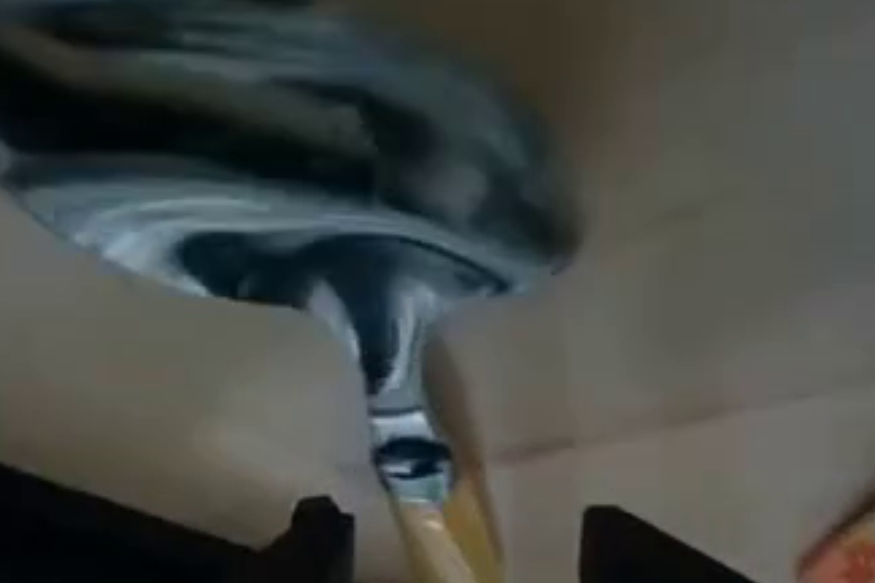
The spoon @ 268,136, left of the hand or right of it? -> left
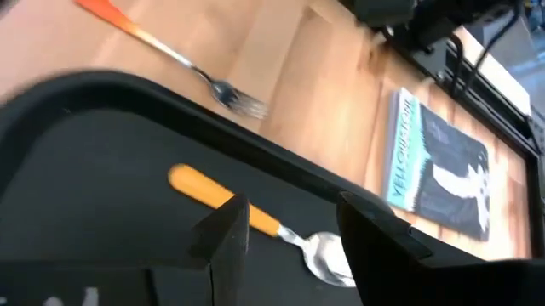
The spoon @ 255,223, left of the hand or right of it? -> left
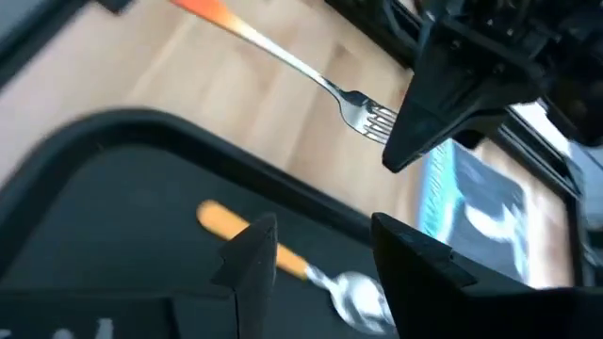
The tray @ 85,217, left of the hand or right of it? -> left
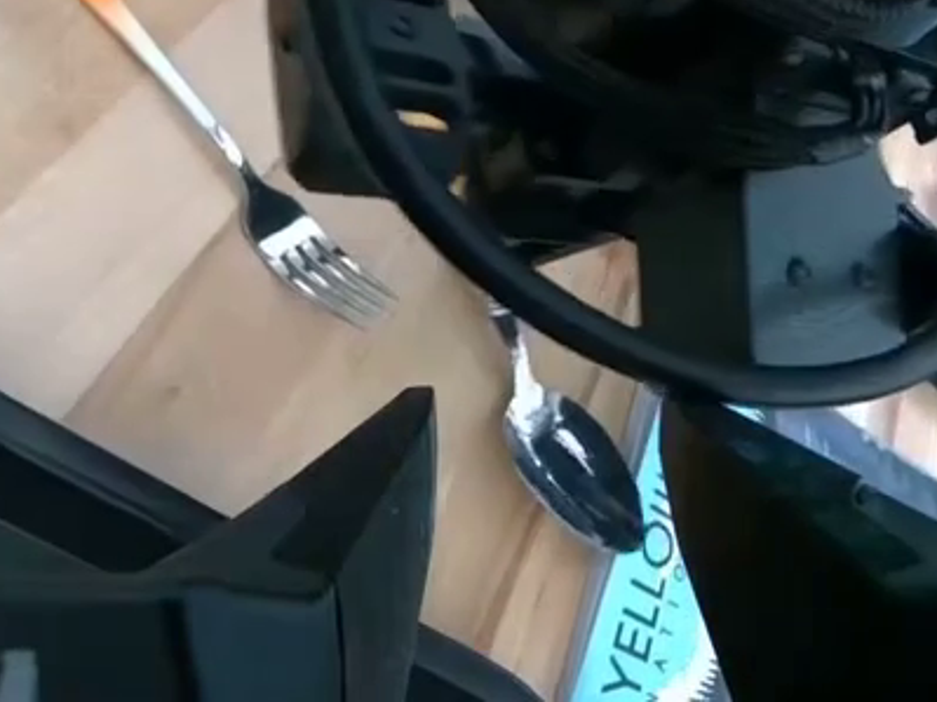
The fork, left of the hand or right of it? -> left
